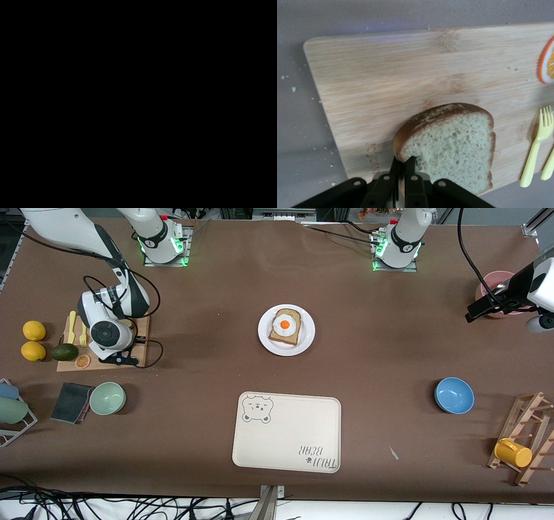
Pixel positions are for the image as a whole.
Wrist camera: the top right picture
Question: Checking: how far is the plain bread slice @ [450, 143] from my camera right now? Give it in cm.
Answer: Its depth is about 15.4cm.

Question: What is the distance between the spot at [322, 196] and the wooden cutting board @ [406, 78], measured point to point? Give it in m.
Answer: Around 0.095m, point to point.

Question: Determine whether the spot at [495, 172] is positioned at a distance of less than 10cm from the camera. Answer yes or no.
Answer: No.

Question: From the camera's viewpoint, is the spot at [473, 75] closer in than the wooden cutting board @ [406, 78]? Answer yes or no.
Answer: No.

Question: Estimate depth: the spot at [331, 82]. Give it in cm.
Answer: That's 11.4cm.

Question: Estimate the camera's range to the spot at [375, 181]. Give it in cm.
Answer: Around 11.7cm.

